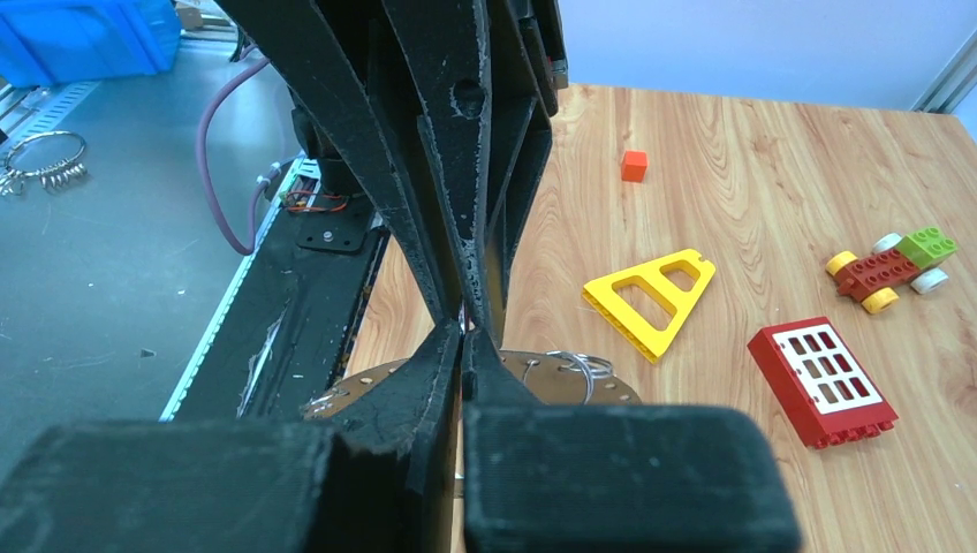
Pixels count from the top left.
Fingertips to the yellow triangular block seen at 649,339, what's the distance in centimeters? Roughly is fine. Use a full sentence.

From the fingertips, the distance to the yellow triangular block seen at 649,339 comes to 33 cm.

